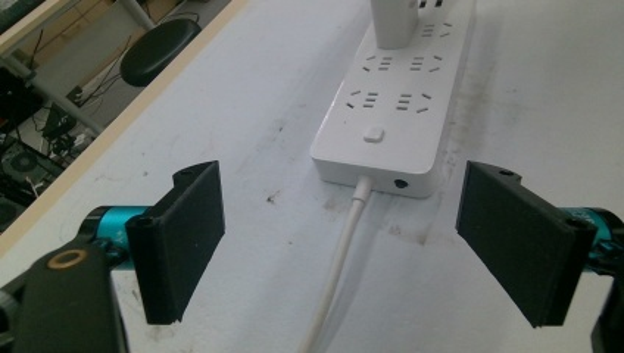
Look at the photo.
Judging by depth only, is point (454, 165) nearer to the viewer than point (240, 203)? True or false?
=> True.
Tell me which of point (530, 269) and point (599, 55) is more distant from the lens.
=> point (599, 55)
Depth reading at point (364, 249) (cm)?
=> 21.1
Using depth, how far is point (599, 55) from point (256, 252) (cm)?
=> 29.5
Which one is closer up, point (259, 174) or point (256, 252)?
=> point (256, 252)
Find the distance between point (259, 174) and point (530, 269). Answer in cm.
=> 22.6
